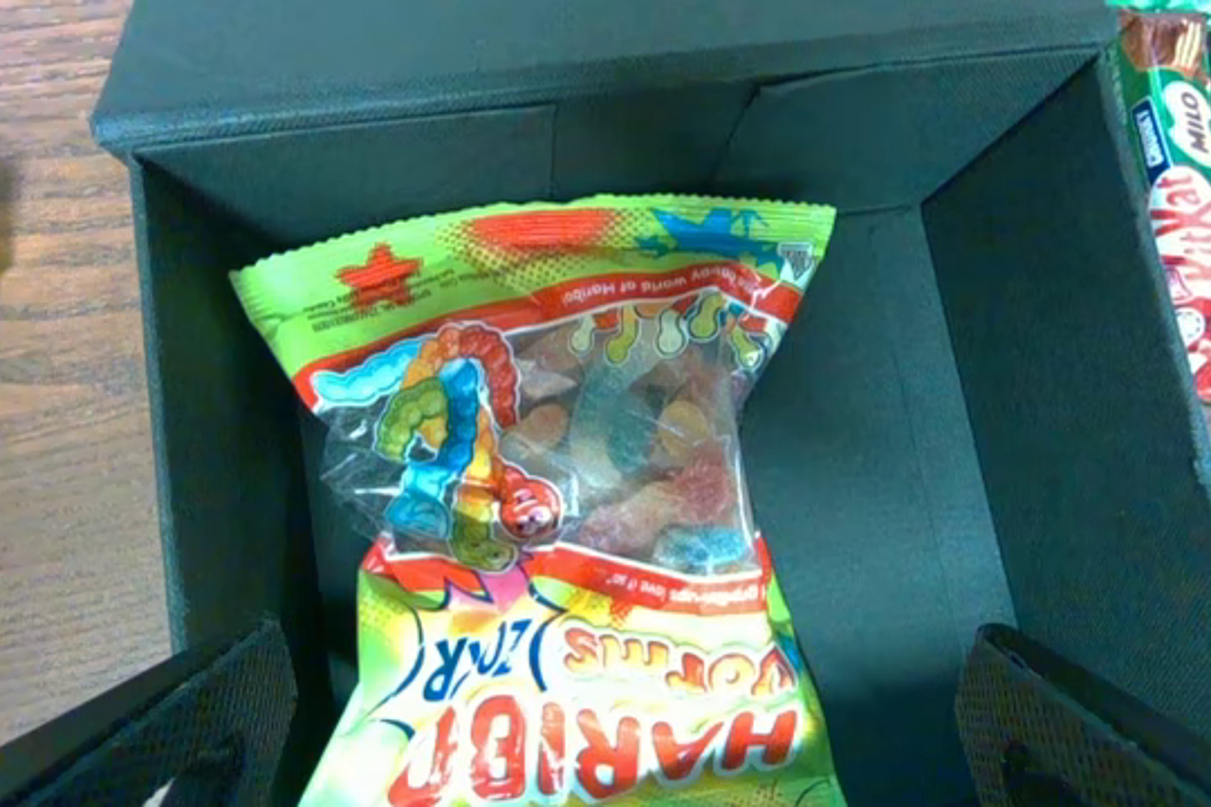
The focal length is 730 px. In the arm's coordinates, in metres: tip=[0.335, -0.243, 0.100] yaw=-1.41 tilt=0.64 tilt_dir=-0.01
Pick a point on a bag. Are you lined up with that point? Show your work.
Bag: at (626, 718)
Spot straight below the gripper: (576, 604)
Error right in the image ~ 0.011 m
Error up in the image ~ -0.025 m
Image right, in the arm's axes = (cos(yaw), sin(yaw)) = (cos(-1.41), sin(-1.41)) = (0.160, -0.987)
Image up, in the arm's axes = (-sin(yaw), cos(yaw)) = (0.987, 0.160)
Move = error right * image right + error up * image up = 0.011 * (0.160, -0.987) + (-0.025) * (0.987, 0.160) = (-0.023, -0.015) m
New position = tip + move = (0.335, -0.243) + (-0.023, -0.015) = (0.312, -0.258) m
Length of the move = sqrt((-0.023)**2 + (-0.015)**2) = 0.027 m
Lined up (within 0.02 m)? 0.027 >= 0.02, so no
